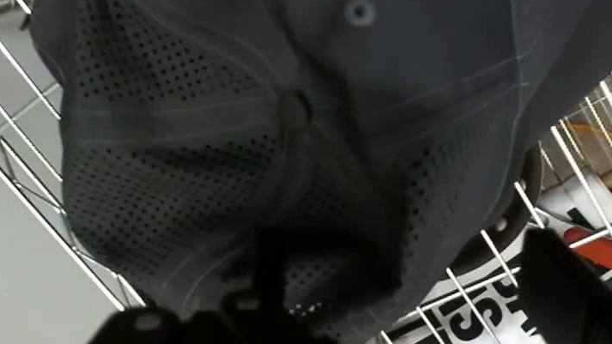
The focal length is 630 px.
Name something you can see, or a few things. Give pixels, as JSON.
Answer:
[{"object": "black cap", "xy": [299, 154]}]

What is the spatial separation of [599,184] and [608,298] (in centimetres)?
52.5

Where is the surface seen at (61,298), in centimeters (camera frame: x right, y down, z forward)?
(-29.8, 15.4, 75.4)

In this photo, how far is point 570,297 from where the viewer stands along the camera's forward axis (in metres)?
0.135

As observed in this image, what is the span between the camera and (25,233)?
773 mm

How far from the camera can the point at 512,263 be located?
0.640 meters

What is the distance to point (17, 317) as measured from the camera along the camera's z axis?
0.694 m

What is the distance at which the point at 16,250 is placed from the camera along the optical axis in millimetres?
748

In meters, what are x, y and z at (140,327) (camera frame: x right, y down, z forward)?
(-0.029, 0.028, 0.110)

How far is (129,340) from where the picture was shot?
10.7 centimetres

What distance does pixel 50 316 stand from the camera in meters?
0.727

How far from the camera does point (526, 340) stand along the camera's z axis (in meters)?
0.651
